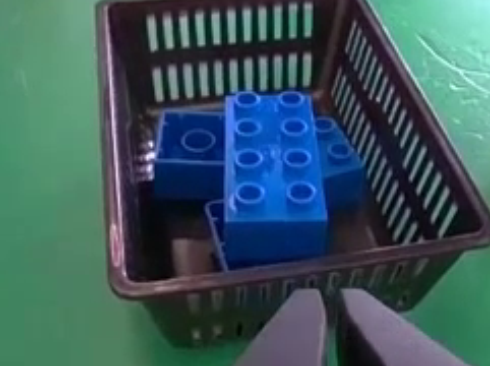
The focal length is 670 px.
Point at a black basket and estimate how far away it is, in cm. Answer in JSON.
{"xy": [206, 45], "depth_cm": 28.8}
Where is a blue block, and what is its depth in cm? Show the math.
Pixel: (277, 224)
Endpoints: (226, 177), (322, 177)
Apparent size = 322 − 226 = 96 px
True size ≈ 3.0 cm
Distance = focal length × true size ÷ apparent size = 670 × 3.0 ÷ 96 = 20.9 cm
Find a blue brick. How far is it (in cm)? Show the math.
Pixel: (340, 163)
Endpoints: (335, 124), (348, 208)
Apparent size = √((348 − 335)² + (208 − 124)²) = 85 px
True size ≈ 3.5 cm
Distance = focal length × true size ÷ apparent size = 670 × 3.5 ÷ 85 = 27.6 cm
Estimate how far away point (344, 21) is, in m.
0.286
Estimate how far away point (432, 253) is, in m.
0.184
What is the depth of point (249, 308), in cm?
19.7
